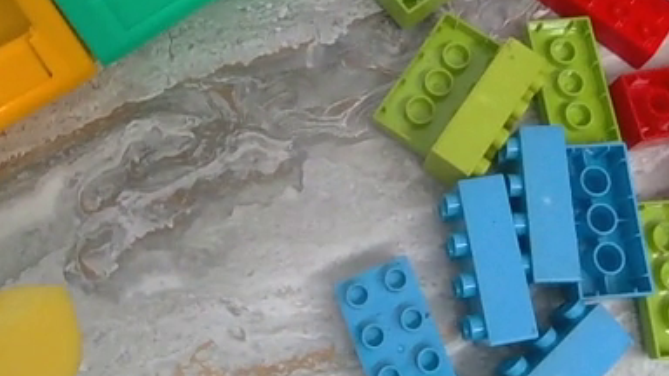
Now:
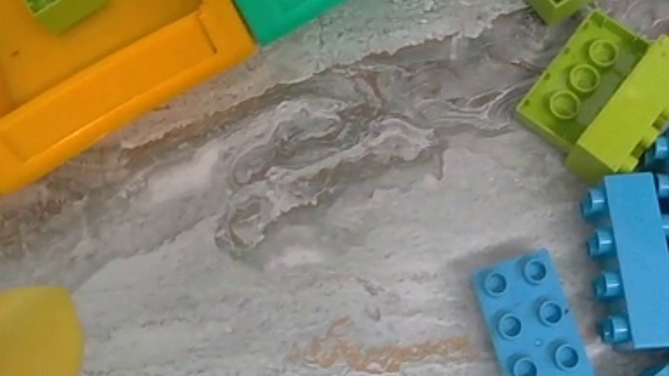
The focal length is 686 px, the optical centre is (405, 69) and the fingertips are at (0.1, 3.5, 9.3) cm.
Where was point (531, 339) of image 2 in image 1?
[394, 347]
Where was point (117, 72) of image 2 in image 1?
out of view
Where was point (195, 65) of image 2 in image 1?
[29, 91]
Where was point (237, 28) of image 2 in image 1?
[74, 50]
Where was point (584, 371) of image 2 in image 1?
[445, 372]
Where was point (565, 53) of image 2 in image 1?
[419, 57]
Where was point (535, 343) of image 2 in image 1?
[398, 350]
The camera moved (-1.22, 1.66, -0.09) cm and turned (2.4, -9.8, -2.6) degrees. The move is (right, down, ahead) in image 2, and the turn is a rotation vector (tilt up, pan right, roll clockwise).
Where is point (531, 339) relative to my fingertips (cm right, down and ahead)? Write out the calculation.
Same point in image 1: (394, 347)
Lens distortion: small
Corrected for the turn = (394, 347) rotated by (-2.4, 9.8, 2.6) degrees = (499, 386)
Parallax in y = 386 - 339 = 47 px
Pixels from centre = 386 - 69 = 317 px
Depth = (focal length × move down - pixels from centre × move ahead) / parallax = (686 × 1.66 - 317 × (-0.09)) / 47 = (1138.76 - (-28.53)) / 47 = 1167.29 / 47 = 24.8 cm
Right of the camera = (x - centre x) × depth / focal length = (531 - 405) × 24.8 / 686 = 4.6 cm
Down from the camera = (y - centre y) × depth / focal length = (339 - 69) × 24.8 / 686 = 9.8 cm
Offset = (right, down, depth) - fingertips = (4.6, 9.8, 24.8) - (0.1, 3.5, 9.3) = (4.5, 6.3, 15.5) cm
Would closing now pinch that exact spot? no
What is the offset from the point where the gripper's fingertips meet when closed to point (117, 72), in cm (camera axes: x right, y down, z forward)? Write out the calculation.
Same point in image 1: out of view, so can't triangulate
Estimated depth ≈ 28.0 cm
Right of the camera = (x - centre x) × depth / focal length = (117 - 405) × 28.0 / 686 = -11.8 cm
Down from the camera = (y - centre y) × depth / focal length = (72 - 69) × 28.0 / 686 = 0.1 cm
Offset = (right, down, depth) - fingertips = (-11.8, 0.1, 28.0) - (0.1, 3.5, 9.3) = (-11.9, -3.4, 18.7) cm
Would closing now pinch that exact spot? no
